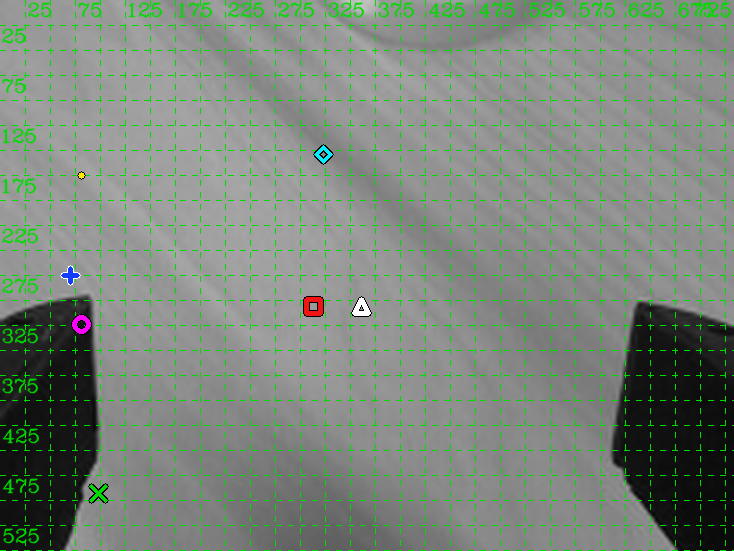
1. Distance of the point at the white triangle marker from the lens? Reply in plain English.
The camera sees the point at the white triangle marker at a depth of 16.5 centimeters.
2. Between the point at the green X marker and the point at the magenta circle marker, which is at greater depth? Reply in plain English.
Looking at the point at the green X marker and the point at the magenta circle marker, the one further back is the point at the green X marker.
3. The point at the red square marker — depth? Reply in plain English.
In this image, the depth of the point at the red square marker is roughly 16.4 centimeters.
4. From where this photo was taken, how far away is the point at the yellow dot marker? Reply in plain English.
From the viewpoint of this photo, the point at the yellow dot marker is 17.3 centimeters away.
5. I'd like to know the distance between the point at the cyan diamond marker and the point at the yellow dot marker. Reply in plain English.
The segment joining the point at the cyan diamond marker and the point at the yellow dot marker has a length of 5.8 centimeters.
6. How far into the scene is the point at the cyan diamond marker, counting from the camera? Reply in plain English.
The point at the cyan diamond marker has a depth from the camera of 18.3 centimeters.
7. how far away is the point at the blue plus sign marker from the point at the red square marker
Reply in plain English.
distance from the point at the red square marker to the point at the blue plus sign marker is roughly 5.4 centimeters
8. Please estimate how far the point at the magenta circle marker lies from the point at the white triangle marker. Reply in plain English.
Between the point at the magenta circle marker and the point at the white triangle marker, the distance is 8.4 centimeters.
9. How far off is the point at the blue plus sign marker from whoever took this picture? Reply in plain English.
Relative to the camera, the point at the blue plus sign marker sits at a depth of 16.1 centimeters.
